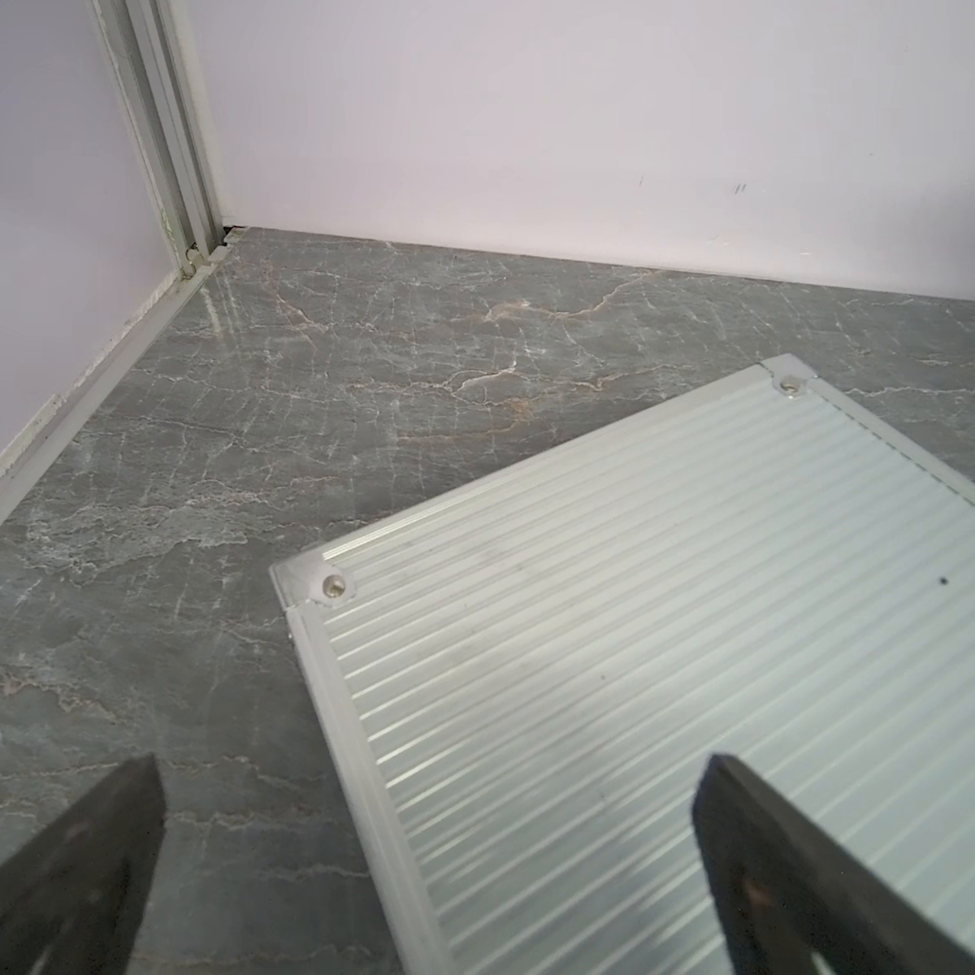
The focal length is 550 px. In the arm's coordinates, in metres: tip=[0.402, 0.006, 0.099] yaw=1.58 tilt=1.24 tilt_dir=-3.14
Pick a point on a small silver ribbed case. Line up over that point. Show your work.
Small silver ribbed case: at (726, 632)
Spot straight below the gripper: (417, 829)
Offset right in the picture ≈ 0.078 m
Offset up in the picture ≈ 0.040 m
Picture right, in the arm's axes = (cos(yaw), sin(yaw)) = (cos(1.58), sin(1.58)) = (-0.009, 1.000)
Picture up, in the arm's axes = (-sin(yaw), cos(yaw)) = (-1.000, -0.009)
Move = offset right · picture right + offset up · picture up = 0.078 · (-0.009, 1.000) + 0.040 · (-1.000, -0.009) = (-0.041, 0.078) m
Target = tip + move = (0.402, 0.006) + (-0.041, 0.078) = (0.361, 0.084) m
Distance to move = √((-0.041)² + 0.078²) = 0.088 m
Already lined up (within 0.02 m)? 0.088 ≥ 0.02, so no
